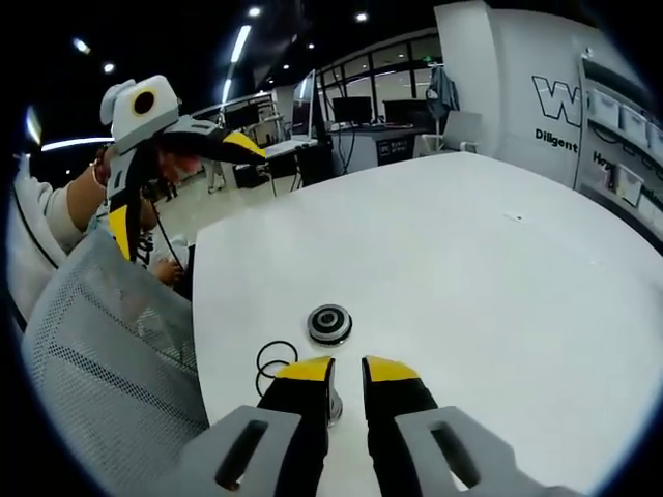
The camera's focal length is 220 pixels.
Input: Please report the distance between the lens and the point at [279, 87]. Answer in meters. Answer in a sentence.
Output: From the viewpoint of this photo, the point at [279, 87] is 3.98 meters away.
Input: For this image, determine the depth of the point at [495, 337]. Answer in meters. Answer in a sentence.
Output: The point at [495, 337] sits 0.17 meters from the camera.
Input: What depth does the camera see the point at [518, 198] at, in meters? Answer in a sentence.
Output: The depth at the point at [518, 198] is 0.42 meters.
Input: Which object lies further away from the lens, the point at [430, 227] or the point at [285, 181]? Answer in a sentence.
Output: Of the pair the point at [430, 227] and the point at [285, 181], the one farther out is the point at [285, 181].
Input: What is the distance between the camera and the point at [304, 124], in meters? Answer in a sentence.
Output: The distance between the lens and the point at [304, 124] is 0.65 meters.
